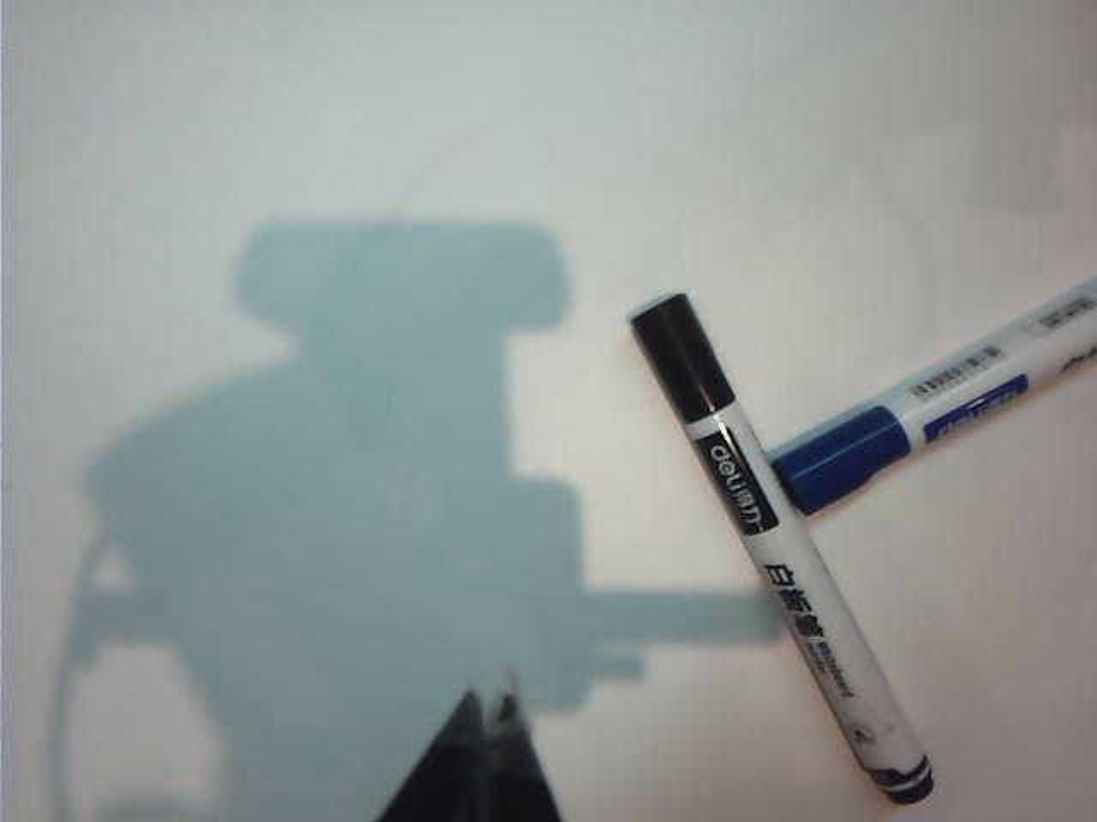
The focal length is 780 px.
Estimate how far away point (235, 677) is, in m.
0.21
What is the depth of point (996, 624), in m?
0.21
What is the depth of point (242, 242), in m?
0.21
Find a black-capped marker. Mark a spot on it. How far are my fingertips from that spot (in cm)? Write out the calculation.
Where the fingertips would meet: pixel (486, 724), depth ≈ 9.5 cm
Black-capped marker: pixel (672, 338), depth ≈ 19.4 cm
Ahead = object depth - fingertip depth = 19.4 - 9.5 = 9.9 cm
Right of the fingertips ≈ 3.7 cm
Down from the fingertips ≈ -5.7 cm
Total distance = sqrt(ahead^2 + right^2 + down^2) = sqrt(9.9^2 + 3.7^2 + (-5.7)^2) = 12.0 cm
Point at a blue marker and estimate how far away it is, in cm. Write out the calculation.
Location: (835, 458)
Edge pixels: (932, 367), (963, 425)
Size in pixels = sqrt((963 - 932)^2 + (425 - 367)^2) = 66 px
Physical size ≈ 1.6 cm
Distance from the camera = focal length * physical size / size in pixels = 780 * 1.6 / 66 = 18.9 cm
